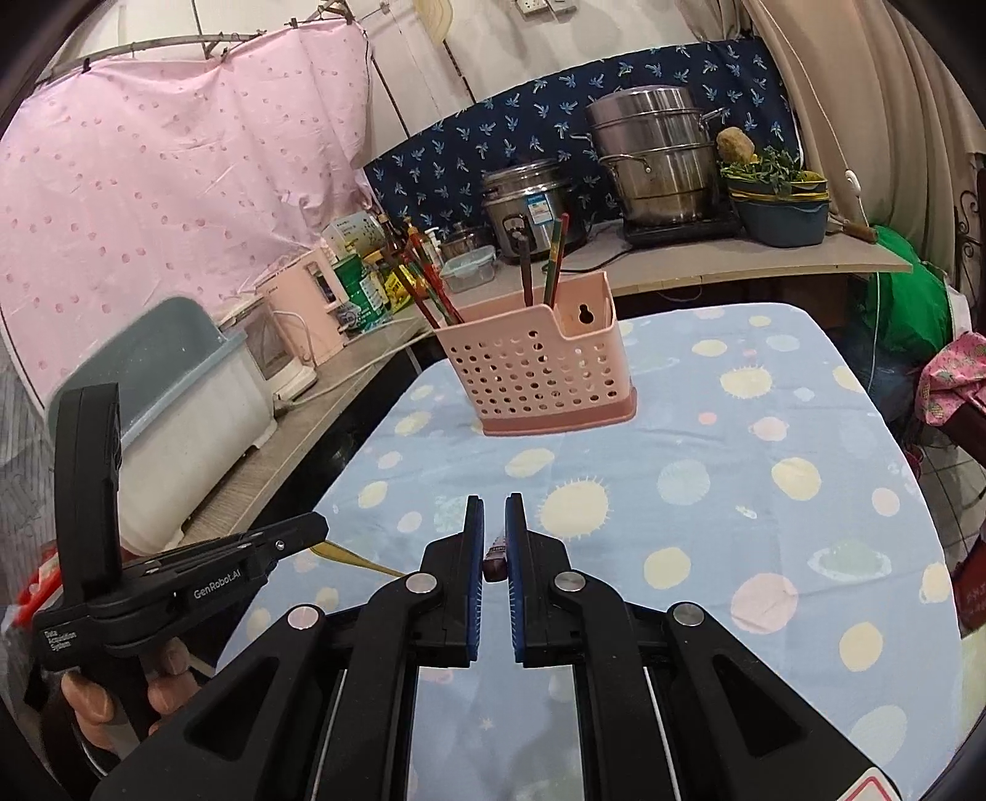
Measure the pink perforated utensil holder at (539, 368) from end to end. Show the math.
True size ~ 15.9 cm
Endpoints: (518, 292), (553, 432)
Size in the image = sqrt((553 - 518)**2 + (432 - 292)**2) = 144 px
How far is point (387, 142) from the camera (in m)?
1.141
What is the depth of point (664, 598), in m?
0.223
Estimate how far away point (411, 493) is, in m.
0.428
